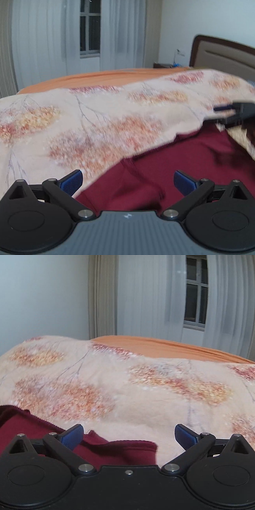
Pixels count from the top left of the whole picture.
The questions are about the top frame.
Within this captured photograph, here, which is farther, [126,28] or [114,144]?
[126,28]

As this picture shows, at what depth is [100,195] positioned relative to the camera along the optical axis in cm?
20.3

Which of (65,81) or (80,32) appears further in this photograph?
(80,32)

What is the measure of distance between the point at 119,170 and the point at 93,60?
234.1 centimetres

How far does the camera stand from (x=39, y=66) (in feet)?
5.87

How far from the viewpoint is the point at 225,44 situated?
1.23 m

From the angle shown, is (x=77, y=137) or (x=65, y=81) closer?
(x=77, y=137)

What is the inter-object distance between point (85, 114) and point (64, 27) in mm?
2137

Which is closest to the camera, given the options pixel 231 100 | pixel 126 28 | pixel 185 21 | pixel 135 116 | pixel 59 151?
pixel 59 151

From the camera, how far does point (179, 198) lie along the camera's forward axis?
20.8cm

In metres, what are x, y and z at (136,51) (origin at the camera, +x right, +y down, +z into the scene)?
(0.160, -1.405, 2.409)

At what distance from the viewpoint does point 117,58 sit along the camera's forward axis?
2341 millimetres

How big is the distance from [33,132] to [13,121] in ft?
0.32

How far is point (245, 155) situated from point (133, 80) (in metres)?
0.95

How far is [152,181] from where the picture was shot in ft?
0.76

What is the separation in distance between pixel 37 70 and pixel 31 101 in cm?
193.4

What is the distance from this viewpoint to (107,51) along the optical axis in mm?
2185

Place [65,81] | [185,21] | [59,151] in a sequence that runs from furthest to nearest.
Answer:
[185,21] → [65,81] → [59,151]

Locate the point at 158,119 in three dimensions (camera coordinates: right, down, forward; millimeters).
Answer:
(88, -24, 409)

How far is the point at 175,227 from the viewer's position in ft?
0.16

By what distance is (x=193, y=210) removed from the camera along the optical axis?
58mm

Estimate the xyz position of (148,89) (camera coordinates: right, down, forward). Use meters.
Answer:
(0.084, -0.154, 0.570)

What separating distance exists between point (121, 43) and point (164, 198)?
2.57m
